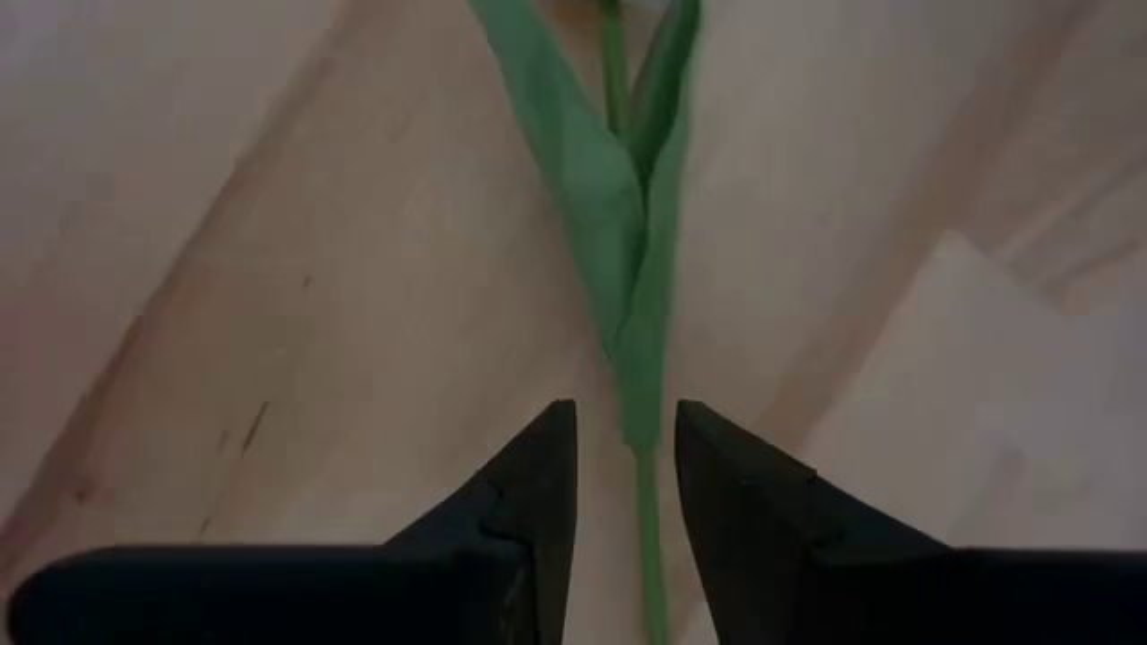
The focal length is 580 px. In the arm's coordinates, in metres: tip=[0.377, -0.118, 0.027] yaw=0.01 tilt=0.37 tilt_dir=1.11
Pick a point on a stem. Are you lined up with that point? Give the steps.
Stem: at (640, 493)
Going straight down, the gripper lands at: (606, 410)
Error right in the image ≈ 0.008 m
Error up in the image ≈ -0.019 m
Image right, in the arm's axes = (cos(yaw), sin(yaw)) = (cos(0.01), sin(0.01)) = (1.000, 0.010)
Image up, in the arm's axes = (-sin(yaw), cos(yaw)) = (-0.010, 1.000)
Move = error right × image right + error up × image up = 0.008 × (1.000, 0.010) + (-0.019) × (-0.010, 1.000) = (0.008, -0.019) m
New position = tip + move = (0.377, -0.118) + (0.008, -0.019) = (0.385, -0.137) m
Distance to move = √(0.008² + (-0.019)²) = 0.021 m
Lined up (within 0.02 m)? 0.021 ≥ 0.02, so no
